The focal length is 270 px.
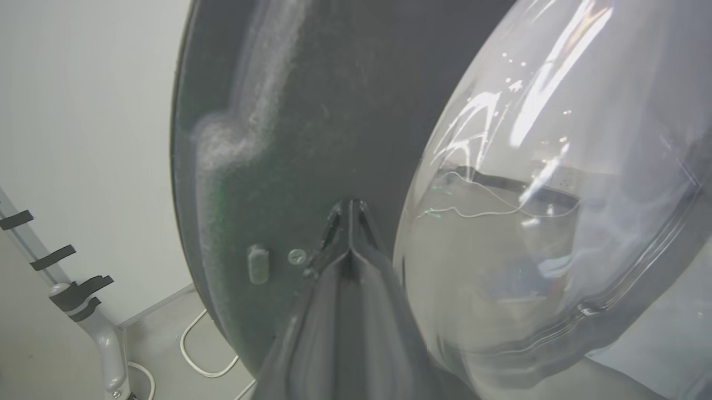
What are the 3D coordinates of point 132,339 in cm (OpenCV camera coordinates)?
(-55.2, 37.1, 65.5)

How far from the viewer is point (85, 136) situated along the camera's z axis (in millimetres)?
455

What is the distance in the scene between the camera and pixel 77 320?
533mm

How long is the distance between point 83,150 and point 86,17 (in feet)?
0.71

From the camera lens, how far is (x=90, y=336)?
1.809 ft

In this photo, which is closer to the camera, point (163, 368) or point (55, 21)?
point (55, 21)

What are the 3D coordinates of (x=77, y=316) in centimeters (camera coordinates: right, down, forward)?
(-57.0, 25.9, 53.3)

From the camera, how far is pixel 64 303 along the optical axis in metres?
0.51

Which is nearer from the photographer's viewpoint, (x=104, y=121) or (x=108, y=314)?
(x=104, y=121)

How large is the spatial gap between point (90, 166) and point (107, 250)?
0.19 m

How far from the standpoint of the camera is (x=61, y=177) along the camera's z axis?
0.47 meters

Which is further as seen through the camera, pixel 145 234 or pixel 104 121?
pixel 145 234

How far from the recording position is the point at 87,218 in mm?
505

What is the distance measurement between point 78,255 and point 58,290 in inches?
2.96

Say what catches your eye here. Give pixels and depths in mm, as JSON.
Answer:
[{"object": "grey stand", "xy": [105, 339], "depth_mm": 567}]

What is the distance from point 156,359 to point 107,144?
51.6 centimetres

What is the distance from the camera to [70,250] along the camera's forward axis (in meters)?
0.51

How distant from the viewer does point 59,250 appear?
0.50 meters
